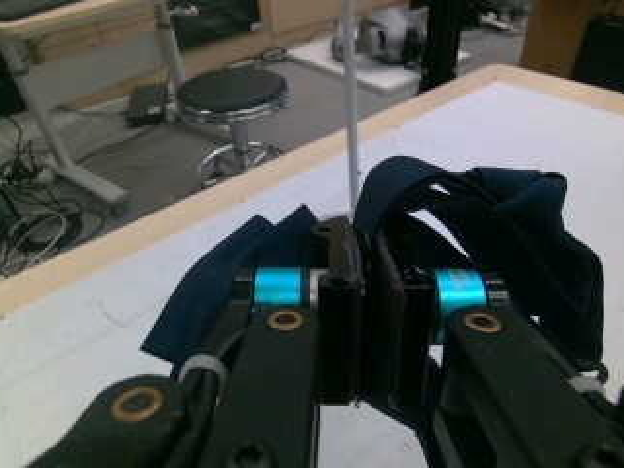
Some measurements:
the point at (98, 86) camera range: 1.67 meters
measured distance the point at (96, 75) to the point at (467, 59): 1.94 meters
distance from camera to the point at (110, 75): 1.67 meters
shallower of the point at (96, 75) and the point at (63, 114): the point at (96, 75)
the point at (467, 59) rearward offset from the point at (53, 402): 2.18 meters
